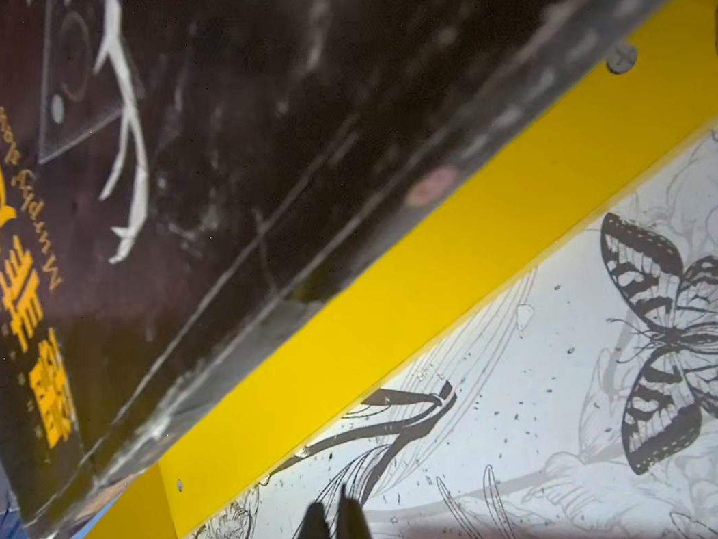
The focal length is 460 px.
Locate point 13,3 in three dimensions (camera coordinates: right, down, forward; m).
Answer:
(-0.089, -0.064, 0.112)

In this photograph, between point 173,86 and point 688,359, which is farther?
point 688,359

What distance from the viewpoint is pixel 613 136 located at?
18.0 centimetres

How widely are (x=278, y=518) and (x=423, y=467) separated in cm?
14.1

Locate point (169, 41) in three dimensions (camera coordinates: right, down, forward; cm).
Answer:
(-3.0, -3.3, 7.0)

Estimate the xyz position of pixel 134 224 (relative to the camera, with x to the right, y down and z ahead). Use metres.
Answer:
(-0.041, -0.008, 0.082)

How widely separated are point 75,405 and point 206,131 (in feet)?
0.253

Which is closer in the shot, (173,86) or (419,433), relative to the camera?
(173,86)

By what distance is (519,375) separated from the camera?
215 mm

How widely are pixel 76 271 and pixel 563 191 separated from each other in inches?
6.85

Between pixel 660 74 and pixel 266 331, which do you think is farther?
pixel 660 74

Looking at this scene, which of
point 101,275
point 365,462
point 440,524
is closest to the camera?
point 101,275

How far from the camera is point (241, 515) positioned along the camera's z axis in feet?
1.186

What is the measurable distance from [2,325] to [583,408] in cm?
21.2

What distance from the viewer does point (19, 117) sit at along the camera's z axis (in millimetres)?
115

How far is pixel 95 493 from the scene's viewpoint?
107mm

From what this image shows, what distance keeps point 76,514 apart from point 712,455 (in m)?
0.203

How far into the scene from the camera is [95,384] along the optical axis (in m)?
0.098

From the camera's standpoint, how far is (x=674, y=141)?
0.168 m

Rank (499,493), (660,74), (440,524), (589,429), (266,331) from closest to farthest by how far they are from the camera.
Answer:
(266,331) < (660,74) < (589,429) < (499,493) < (440,524)

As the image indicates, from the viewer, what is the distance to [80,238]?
0.318 feet

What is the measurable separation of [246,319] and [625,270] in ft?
0.560

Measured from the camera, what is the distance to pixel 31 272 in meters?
0.117
